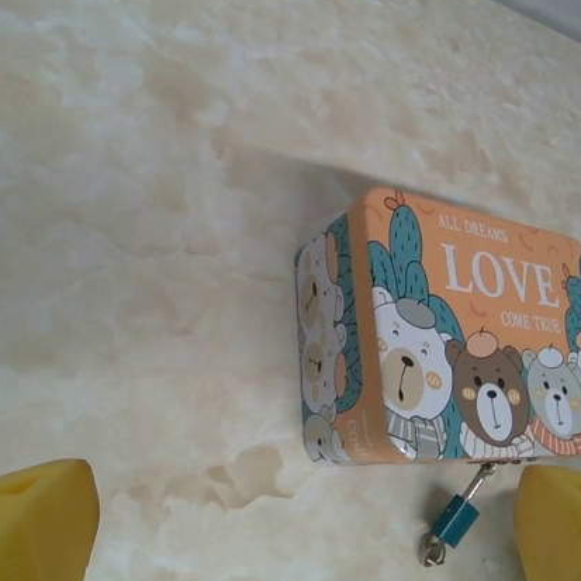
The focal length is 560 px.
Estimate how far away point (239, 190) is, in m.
0.318
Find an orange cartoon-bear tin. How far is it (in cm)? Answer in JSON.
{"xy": [456, 341], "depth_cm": 26.1}
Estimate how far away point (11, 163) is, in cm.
25.9
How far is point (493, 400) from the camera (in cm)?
26.0
